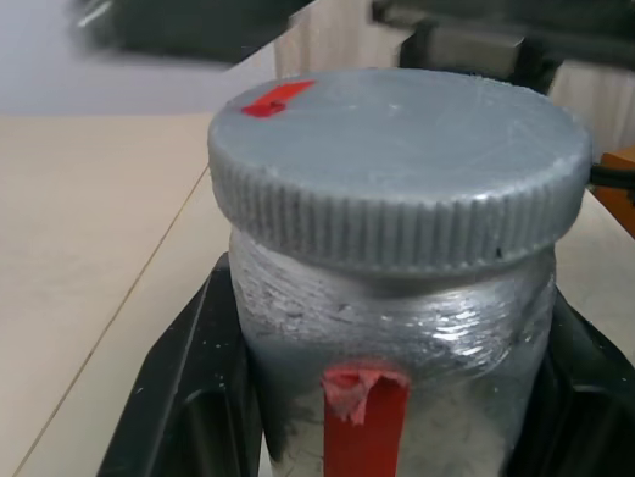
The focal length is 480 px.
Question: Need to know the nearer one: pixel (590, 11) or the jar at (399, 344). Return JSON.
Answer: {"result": "jar at (399, 344)"}

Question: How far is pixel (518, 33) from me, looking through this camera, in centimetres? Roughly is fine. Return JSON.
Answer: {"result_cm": 9}

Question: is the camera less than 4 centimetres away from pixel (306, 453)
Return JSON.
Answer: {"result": false}

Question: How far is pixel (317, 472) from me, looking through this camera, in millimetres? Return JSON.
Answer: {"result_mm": 69}

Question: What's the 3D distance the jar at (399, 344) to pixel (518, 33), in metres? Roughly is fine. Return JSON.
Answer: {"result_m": 0.07}

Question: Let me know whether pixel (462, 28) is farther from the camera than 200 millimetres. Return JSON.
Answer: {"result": false}

